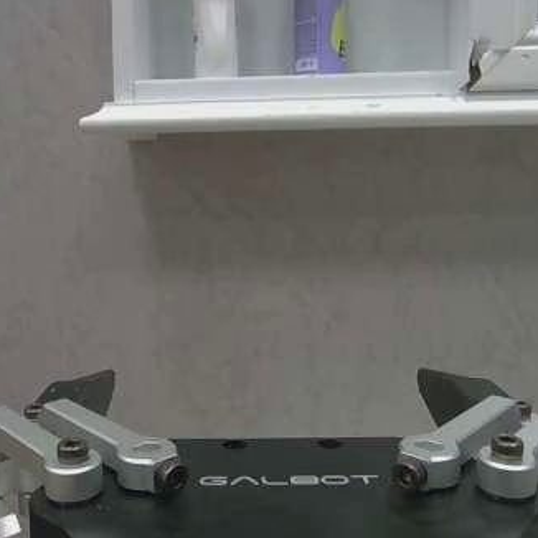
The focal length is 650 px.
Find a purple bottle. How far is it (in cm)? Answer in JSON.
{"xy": [320, 27], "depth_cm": 54.9}
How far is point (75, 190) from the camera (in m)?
0.650
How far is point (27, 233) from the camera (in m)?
0.661
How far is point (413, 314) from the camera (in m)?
0.614
